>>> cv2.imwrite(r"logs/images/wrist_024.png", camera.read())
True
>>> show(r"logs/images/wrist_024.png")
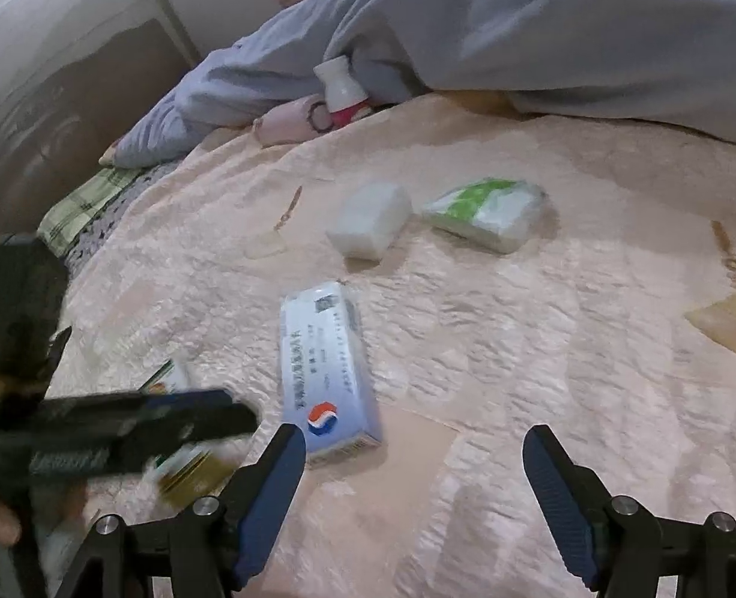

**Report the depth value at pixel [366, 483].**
approximately 0.159m

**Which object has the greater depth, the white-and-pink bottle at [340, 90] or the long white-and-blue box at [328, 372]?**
the white-and-pink bottle

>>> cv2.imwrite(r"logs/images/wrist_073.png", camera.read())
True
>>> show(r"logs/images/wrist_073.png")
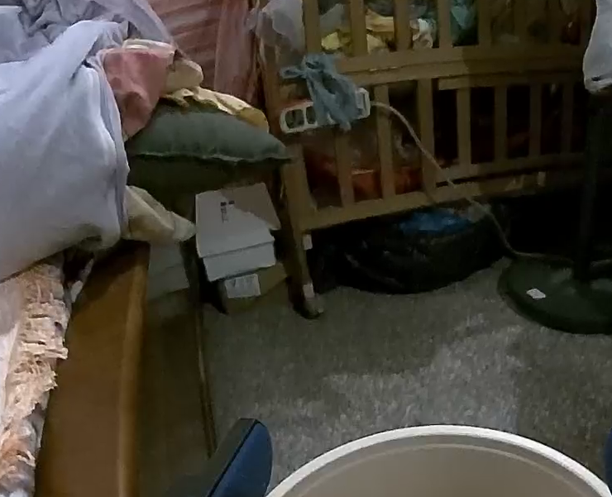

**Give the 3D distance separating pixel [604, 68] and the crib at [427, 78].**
approximately 0.362m

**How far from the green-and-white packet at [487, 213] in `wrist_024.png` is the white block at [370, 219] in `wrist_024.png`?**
approximately 0.080m

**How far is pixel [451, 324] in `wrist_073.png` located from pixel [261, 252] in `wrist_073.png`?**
approximately 0.449m

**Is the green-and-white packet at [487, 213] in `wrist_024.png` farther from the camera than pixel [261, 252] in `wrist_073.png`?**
no

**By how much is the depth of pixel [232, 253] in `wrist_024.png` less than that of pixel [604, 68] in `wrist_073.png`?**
0.342m

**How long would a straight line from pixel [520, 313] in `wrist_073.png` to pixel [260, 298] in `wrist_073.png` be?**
approximately 0.605m

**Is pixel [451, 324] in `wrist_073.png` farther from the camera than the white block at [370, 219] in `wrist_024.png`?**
yes

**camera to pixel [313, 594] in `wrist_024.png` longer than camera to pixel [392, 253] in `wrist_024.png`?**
no

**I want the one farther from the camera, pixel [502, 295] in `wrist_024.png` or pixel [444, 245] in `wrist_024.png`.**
pixel [444, 245] in `wrist_024.png`

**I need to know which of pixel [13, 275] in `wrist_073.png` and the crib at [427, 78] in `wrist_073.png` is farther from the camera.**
the crib at [427, 78] in `wrist_073.png`

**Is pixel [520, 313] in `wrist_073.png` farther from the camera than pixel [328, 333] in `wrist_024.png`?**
yes

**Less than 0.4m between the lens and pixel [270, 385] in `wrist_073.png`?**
no

